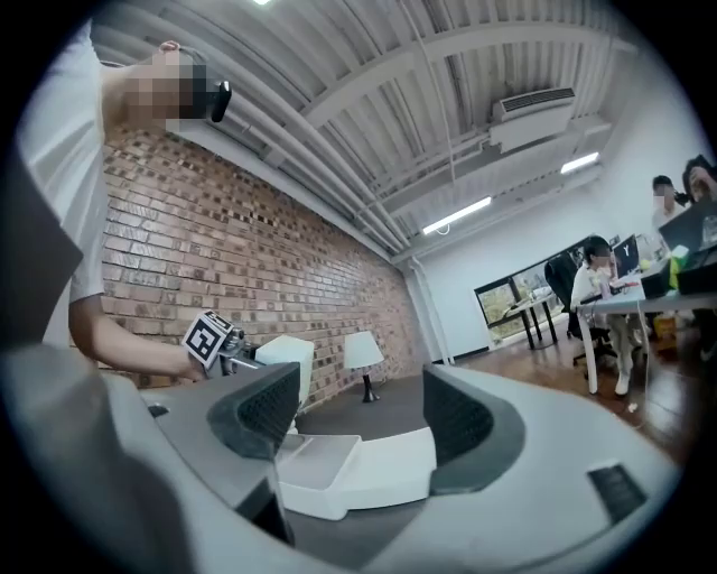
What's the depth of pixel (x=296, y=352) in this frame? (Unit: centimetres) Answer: 26.6 cm
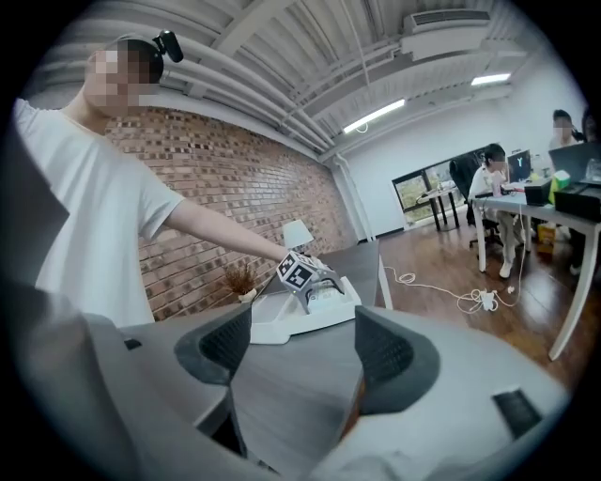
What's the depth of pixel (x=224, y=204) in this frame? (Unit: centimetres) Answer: 94.1 cm
